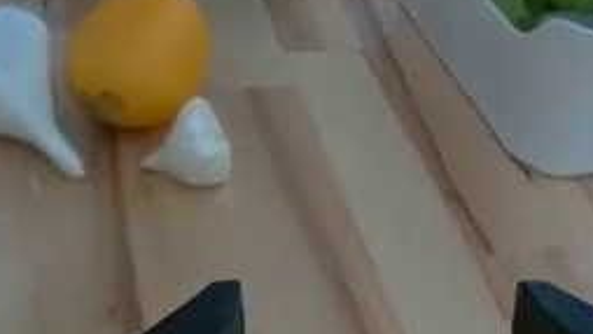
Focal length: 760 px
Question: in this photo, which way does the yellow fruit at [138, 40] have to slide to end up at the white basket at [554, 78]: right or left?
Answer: right

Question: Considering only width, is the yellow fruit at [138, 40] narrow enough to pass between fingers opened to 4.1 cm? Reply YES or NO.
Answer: NO.

